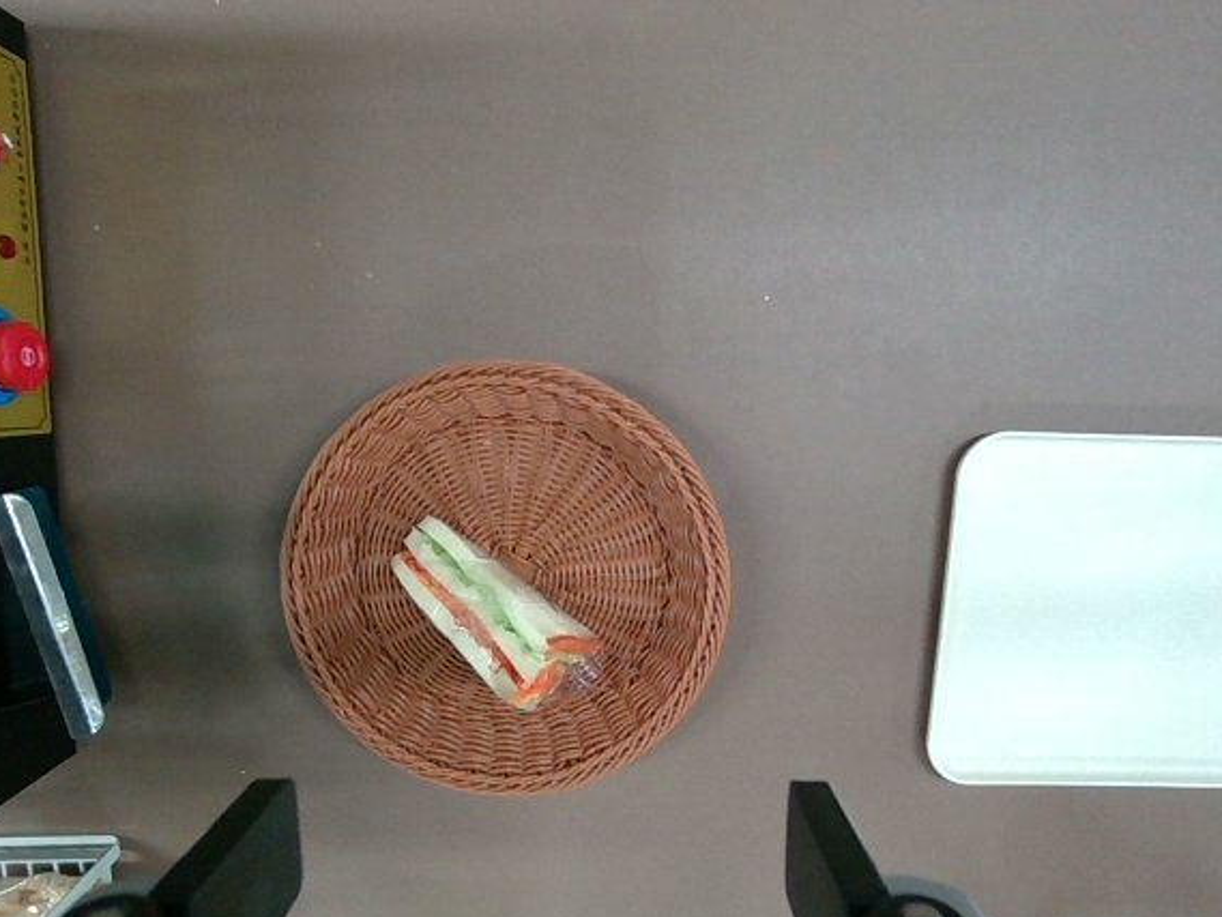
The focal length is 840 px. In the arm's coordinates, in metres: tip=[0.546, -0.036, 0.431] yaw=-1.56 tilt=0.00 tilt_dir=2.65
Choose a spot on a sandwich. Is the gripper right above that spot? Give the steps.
Sandwich: pixel (516, 638)
Spot straight below the gripper: (591, 501)
Gap right in the image ≈ -0.043 m
Gap up in the image ≈ -0.068 m
Image right, in the arm's axes = (cos(yaw), sin(yaw)) = (cos(-1.56), sin(-1.56)) = (0.011, -1.000)
Image up, in the arm's axes = (-sin(yaw), cos(yaw)) = (1.000, 0.011)
Move = gap right × image right + gap up × image up = -0.043 × (0.011, -1.000) + (-0.068) × (1.000, 0.011) = (-0.068, 0.042) m
Target = tip + move = (0.546, -0.036) + (-0.068, 0.042) = (0.478, 0.006) m
Length of the move = √((-0.068)² + 0.042²) = 0.080 m
Lined up (within 0.02 m)? 0.080 ≥ 0.02, so no
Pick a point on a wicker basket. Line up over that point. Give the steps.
Wicker basket: pixel (531, 456)
Spot straight below the gripper: (591, 501)
Gap right in the image ≈ -0.040 m
Gap up in the image ≈ 0.030 m
Image right, in the arm's axes = (cos(yaw), sin(yaw)) = (cos(-1.56), sin(-1.56)) = (0.011, -1.000)
Image up, in the arm's axes = (-sin(yaw), cos(yaw)) = (1.000, 0.011)
Move = gap right × image right + gap up × image up = -0.040 × (0.011, -1.000) + 0.030 × (1.000, 0.011) = (0.030, 0.040) m
Target = tip + move = (0.546, -0.036) + (0.030, 0.040) = (0.576, 0.004) m
Length of the move = √(0.030² + 0.040²) = 0.050 m
Lined up already (within 0.02 m)? 0.050 ≥ 0.02, so no
